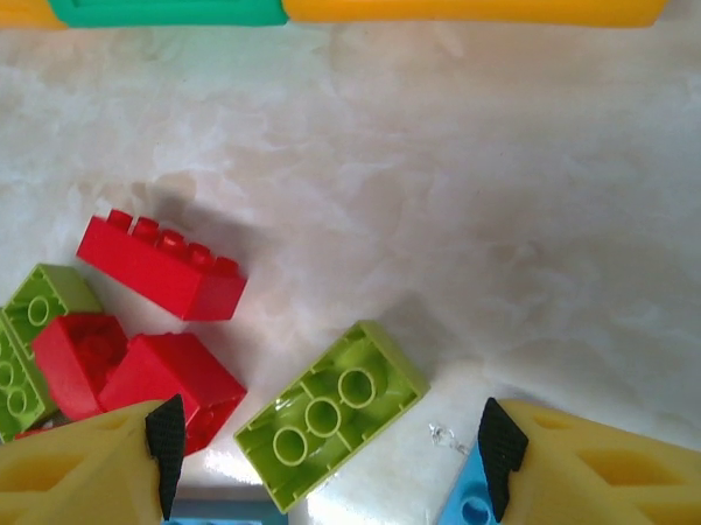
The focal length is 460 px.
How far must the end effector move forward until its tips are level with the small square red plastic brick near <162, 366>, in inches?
Along the gripper's pointing direction, the small square red plastic brick near <162, 366> lies ahead of the fingertips by 2.6in.
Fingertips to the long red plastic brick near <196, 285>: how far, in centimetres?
From the end effector fingertips to the long red plastic brick near <196, 285> it is 9.2cm.
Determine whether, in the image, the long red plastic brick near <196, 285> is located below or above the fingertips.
The long red plastic brick near <196, 285> appears above the fingertips in the image.
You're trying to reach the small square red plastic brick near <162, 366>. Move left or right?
To grasp the small square red plastic brick near <162, 366>, the jaws have to slide left.
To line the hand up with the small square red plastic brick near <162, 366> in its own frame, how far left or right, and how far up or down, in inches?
The sideways and vertical offset from the gripper's axis to the small square red plastic brick near <162, 366> is 2.4in left and 1.6in down.
